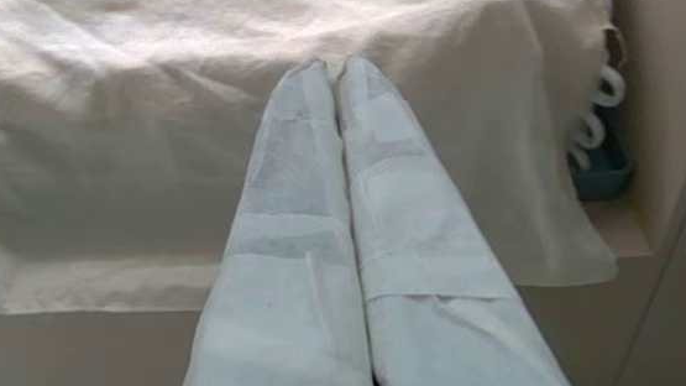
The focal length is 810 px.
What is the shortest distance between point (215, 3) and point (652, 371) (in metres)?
0.656

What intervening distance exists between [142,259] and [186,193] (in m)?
0.082

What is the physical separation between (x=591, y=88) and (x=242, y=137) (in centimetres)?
33.6

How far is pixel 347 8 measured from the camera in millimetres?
766

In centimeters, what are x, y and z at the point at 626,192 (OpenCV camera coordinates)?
(28.7, -0.3, 85.6)

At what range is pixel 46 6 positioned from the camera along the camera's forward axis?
2.519 ft

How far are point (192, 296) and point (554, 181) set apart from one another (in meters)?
0.366

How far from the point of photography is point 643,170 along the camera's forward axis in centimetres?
81.8

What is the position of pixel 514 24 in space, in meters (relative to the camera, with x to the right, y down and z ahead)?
(0.153, -0.153, 0.734)

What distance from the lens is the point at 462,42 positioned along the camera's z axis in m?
0.737

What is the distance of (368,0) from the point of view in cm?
76.6

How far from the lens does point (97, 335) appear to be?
84.8 centimetres

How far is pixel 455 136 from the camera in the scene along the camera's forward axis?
0.767 metres

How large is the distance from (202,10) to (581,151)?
1.324 feet

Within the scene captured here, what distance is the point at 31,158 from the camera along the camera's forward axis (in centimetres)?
77.1

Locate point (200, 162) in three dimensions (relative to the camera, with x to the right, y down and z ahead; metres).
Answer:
(-0.139, -0.031, 0.780)

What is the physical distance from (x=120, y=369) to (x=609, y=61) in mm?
619

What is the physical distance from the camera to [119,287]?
792 mm
